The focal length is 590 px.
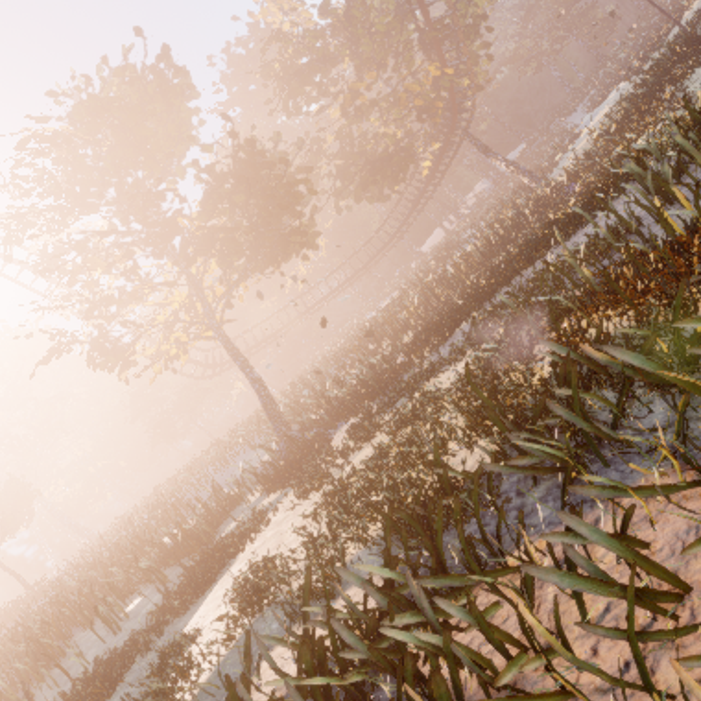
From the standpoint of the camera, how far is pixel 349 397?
66.4 ft

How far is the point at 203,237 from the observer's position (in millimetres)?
20146

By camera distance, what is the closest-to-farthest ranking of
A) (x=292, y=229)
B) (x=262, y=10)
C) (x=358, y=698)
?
(x=358, y=698), (x=292, y=229), (x=262, y=10)

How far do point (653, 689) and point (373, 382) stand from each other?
50.4 feet

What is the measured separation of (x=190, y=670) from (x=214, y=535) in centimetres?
842

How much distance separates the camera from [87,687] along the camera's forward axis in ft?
42.3

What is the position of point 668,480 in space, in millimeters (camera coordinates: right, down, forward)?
(2163, 875, 3946)

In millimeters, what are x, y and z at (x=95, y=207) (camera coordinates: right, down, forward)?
(-8523, -4838, 20020)

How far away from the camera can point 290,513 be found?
13.6 m

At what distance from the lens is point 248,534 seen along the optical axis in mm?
14561

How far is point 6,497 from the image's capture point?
43.9m

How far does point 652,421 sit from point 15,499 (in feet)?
158

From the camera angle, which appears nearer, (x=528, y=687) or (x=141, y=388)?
(x=528, y=687)

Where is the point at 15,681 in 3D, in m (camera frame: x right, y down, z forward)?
(-9.41, 9.31, 17.55)

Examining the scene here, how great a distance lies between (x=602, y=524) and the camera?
4007 mm

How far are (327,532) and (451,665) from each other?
6732 mm

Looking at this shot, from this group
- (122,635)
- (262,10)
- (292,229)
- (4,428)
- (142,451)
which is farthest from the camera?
(142,451)

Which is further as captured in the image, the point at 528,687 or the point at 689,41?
the point at 689,41

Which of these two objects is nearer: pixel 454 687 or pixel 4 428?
pixel 454 687

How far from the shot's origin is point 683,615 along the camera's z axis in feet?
9.76

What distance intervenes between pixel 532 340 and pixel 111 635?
44.4 ft

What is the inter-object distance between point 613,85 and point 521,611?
55696mm

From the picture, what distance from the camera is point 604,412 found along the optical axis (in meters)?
5.59
